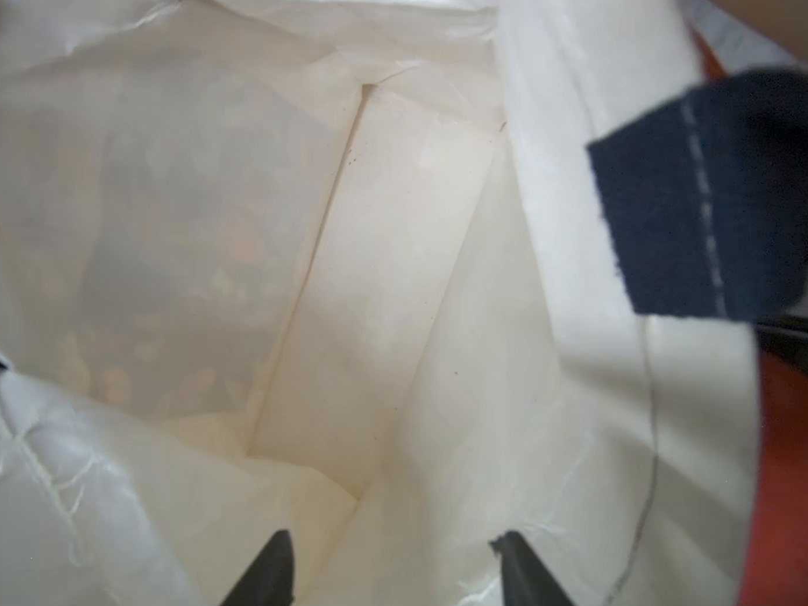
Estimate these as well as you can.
1. how far do the fingers have to go forward to get to the canvas bag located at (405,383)
A rough figure will do.
around 8 in
2. Is the gripper lined up with the canvas bag to within 2 in? (yes/no)
no
